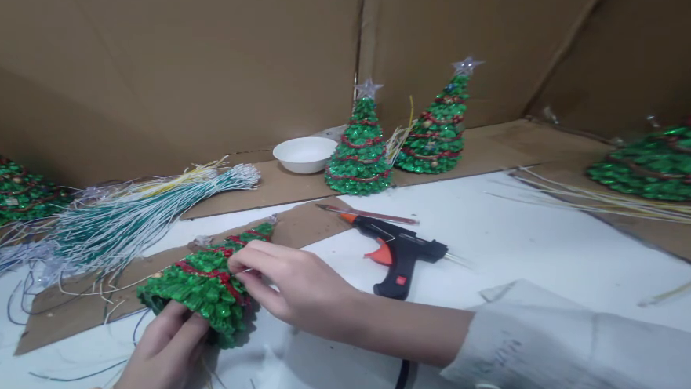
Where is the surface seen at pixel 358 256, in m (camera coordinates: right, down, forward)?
(0.013, 0.096, 0.306)

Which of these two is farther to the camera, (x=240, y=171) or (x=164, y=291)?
(x=240, y=171)

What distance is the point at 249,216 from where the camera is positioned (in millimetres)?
356

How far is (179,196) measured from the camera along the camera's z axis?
0.350 meters

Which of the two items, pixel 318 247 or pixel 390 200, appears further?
pixel 390 200

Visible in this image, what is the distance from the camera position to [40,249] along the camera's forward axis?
0.806ft

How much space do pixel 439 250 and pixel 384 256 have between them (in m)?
0.055

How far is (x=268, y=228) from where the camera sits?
0.990ft

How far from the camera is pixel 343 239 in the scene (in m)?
0.330

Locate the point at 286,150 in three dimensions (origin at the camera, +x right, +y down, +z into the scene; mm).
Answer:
(-105, -107, 441)

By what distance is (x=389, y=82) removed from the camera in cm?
46.9

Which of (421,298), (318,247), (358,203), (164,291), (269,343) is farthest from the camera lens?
(358,203)

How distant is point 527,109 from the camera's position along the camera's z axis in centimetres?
63.3

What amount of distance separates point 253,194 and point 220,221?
0.278 ft

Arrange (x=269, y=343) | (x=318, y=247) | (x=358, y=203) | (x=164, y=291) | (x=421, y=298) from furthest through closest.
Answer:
(x=358, y=203) > (x=318, y=247) > (x=421, y=298) > (x=269, y=343) > (x=164, y=291)

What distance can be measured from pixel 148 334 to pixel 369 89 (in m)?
0.379

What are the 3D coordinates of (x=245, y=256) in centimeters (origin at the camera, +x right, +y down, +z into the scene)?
(-7.6, 6.5, 18.0)

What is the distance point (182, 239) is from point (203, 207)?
82 millimetres

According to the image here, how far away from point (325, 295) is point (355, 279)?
4.38 inches

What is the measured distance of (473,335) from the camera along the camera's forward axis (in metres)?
0.186

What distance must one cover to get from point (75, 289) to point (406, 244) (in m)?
0.404

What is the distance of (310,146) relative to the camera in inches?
17.78

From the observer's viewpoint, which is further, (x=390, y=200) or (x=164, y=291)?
(x=390, y=200)
